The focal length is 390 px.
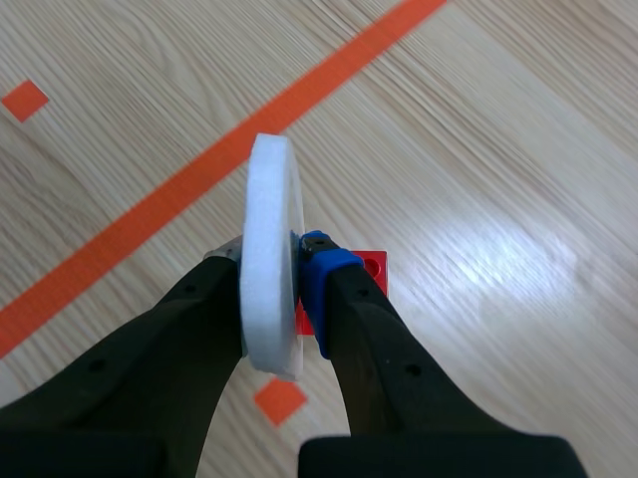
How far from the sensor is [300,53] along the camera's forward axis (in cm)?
23.8

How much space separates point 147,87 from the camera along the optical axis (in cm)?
22.6

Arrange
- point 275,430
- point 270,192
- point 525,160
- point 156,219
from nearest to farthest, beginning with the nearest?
1. point 270,192
2. point 275,430
3. point 156,219
4. point 525,160

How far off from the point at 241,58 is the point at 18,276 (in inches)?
6.73

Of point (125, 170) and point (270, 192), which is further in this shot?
point (125, 170)

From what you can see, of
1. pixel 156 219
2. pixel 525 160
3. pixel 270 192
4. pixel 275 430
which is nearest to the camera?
pixel 270 192

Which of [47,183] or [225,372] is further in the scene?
[47,183]

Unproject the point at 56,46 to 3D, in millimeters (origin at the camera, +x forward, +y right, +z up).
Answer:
(229, -160, 114)

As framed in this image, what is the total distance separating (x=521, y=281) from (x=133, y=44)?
26.5 centimetres

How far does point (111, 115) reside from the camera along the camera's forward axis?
0.723ft

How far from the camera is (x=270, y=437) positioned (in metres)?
0.185

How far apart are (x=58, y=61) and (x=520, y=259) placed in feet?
0.953

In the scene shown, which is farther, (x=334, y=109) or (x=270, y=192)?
(x=334, y=109)

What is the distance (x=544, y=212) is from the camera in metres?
0.222

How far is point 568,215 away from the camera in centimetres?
22.2

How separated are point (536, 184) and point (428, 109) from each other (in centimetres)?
7.8

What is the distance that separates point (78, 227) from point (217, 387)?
15.4 centimetres

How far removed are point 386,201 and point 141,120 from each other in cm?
14.7

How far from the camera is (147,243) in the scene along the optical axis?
204mm

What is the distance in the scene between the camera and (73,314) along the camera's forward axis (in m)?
0.193

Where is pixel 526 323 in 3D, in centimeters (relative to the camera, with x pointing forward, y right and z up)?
(20.6, 10.8, -4.6)

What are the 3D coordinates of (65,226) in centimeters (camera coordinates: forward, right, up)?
(20.3, -13.7, 0.6)

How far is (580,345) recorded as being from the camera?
0.672 feet
